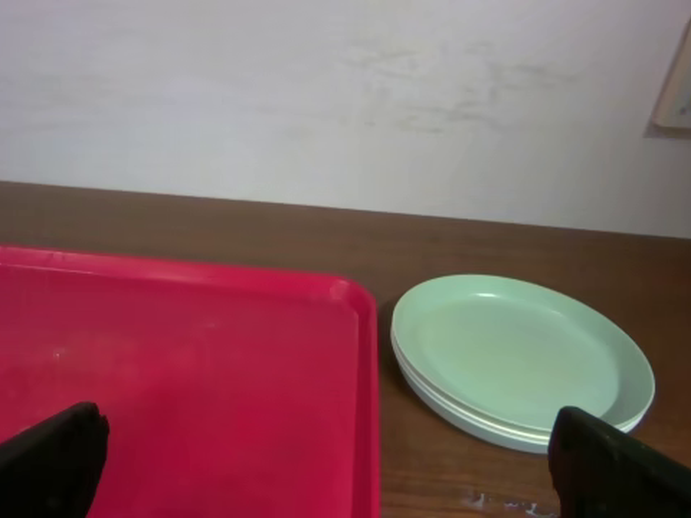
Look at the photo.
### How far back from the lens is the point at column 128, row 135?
~590 mm

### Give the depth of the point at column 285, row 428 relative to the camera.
~303 mm

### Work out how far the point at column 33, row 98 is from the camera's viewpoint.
~571 mm

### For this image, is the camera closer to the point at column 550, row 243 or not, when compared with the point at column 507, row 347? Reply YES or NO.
NO

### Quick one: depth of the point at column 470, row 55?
~527 mm

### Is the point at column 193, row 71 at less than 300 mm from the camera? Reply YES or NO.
NO

